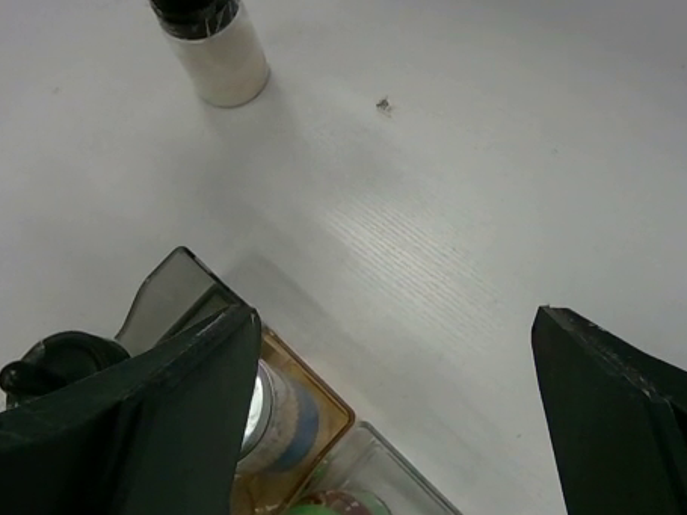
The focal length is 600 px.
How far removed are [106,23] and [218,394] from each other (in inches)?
21.19

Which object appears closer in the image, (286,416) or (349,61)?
(286,416)

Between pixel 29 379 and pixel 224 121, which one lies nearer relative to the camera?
pixel 29 379

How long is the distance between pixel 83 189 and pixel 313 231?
199mm

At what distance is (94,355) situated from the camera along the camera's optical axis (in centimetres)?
32.8

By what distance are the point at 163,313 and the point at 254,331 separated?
28.8cm

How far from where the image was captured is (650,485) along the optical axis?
79 mm

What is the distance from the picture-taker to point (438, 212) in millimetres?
442

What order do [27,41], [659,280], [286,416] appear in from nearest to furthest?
1. [286,416]
2. [659,280]
3. [27,41]

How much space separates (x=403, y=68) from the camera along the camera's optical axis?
19.26 inches

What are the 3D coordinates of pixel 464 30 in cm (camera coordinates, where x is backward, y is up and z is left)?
(-49.2, 19.3, -10.3)

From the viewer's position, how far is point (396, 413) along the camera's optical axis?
40.0 centimetres

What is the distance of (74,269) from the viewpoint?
1.569ft

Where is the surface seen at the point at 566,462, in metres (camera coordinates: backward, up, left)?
(-0.121, -0.043, -0.046)

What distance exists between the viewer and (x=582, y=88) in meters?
0.455

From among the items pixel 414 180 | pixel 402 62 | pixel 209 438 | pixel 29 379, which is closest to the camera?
pixel 209 438

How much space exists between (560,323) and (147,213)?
41.6 centimetres

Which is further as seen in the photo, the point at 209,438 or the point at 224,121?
the point at 224,121

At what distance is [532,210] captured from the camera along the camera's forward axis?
0.429 m

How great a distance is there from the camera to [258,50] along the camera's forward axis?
0.485m

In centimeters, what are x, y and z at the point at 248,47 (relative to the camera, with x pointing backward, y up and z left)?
(-46.5, 16.4, 7.4)

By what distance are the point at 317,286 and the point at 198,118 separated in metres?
0.185

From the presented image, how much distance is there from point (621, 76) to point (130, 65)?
421 millimetres
